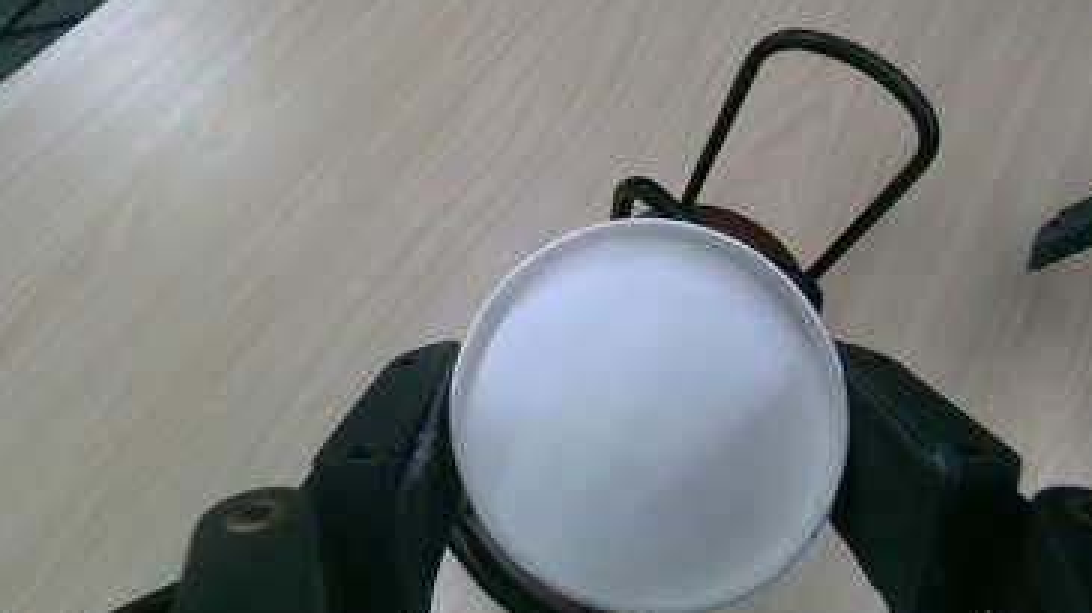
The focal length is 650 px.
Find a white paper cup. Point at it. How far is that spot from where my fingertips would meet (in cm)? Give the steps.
Where the fingertips would meet: pixel (630, 390), depth ≈ 11.4 cm
White paper cup: pixel (650, 399), depth ≈ 8.4 cm
Forward = object depth − fingertip depth = 8.4 − 11.4 = -3.0 cm
Right of the fingertips ≈ 0.0 cm
Down from the fingertips ≈ -0.1 cm
Distance = √(forward² + right² + down²) = √((-3.0)² + 0.0² + (-0.1)²) = 3.0 cm
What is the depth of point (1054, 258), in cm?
25.9
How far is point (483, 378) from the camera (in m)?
0.09
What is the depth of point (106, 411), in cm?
27.6
